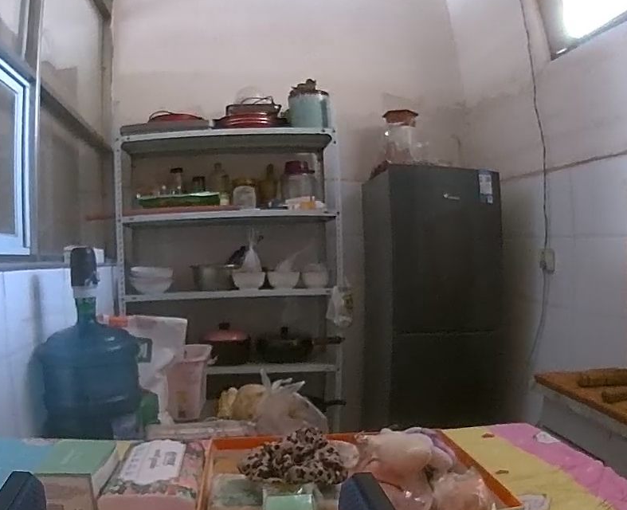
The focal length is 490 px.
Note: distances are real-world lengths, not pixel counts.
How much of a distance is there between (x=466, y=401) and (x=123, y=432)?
5.253 ft

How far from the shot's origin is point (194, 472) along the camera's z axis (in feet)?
1.360

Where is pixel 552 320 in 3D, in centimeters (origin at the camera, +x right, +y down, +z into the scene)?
(109.8, 23.9, 203.5)

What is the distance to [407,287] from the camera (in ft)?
6.881

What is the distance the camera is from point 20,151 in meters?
1.268

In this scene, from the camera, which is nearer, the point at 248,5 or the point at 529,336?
the point at 529,336

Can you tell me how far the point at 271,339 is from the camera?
7.431 ft

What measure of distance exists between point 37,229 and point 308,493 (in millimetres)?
1270

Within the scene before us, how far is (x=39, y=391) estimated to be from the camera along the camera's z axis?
108.0 centimetres

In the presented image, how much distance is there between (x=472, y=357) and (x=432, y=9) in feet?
6.886

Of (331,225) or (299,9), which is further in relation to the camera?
(299,9)

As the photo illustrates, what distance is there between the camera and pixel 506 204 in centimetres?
242.4

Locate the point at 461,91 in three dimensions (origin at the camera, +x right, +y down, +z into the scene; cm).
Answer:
(93.2, -100.8, 279.9)

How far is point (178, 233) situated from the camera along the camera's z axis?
2427mm

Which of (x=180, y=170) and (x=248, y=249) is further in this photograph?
(x=180, y=170)

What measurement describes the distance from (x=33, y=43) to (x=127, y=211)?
0.924 meters

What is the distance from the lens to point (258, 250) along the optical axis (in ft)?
8.044
